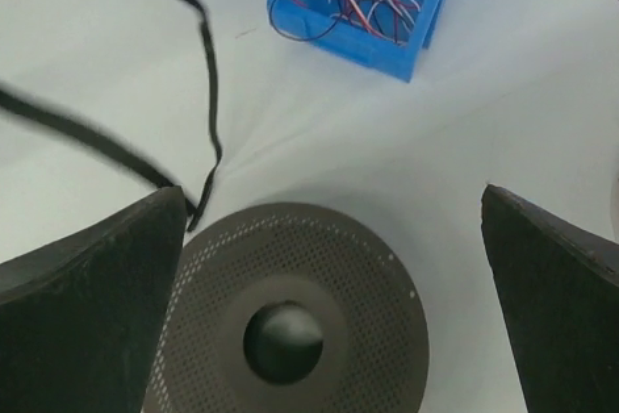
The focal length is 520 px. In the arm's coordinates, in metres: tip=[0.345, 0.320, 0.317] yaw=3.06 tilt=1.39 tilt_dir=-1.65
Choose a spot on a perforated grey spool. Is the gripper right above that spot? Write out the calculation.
Perforated grey spool: at (301, 254)
Where the gripper would land: (330, 327)
Gap right in the image ≈ -0.021 m
Gap up in the image ≈ 0.049 m
Image right, in the arm's axes = (cos(yaw), sin(yaw)) = (cos(3.06), sin(3.06)) = (-0.997, 0.082)
Image up, in the arm's axes = (-sin(yaw), cos(yaw)) = (-0.082, -0.997)
Move = gap right * image right + gap up * image up = -0.021 * (-0.997, 0.082) + 0.049 * (-0.082, -0.997) = (0.017, -0.051) m
Target = tip + move = (0.345, 0.320) + (0.017, -0.051) = (0.362, 0.269) m
Length of the move = sqrt(0.017^2 + (-0.051)^2) = 0.054 m
Lined up (within 0.02 m)? 0.054 >= 0.02, so no
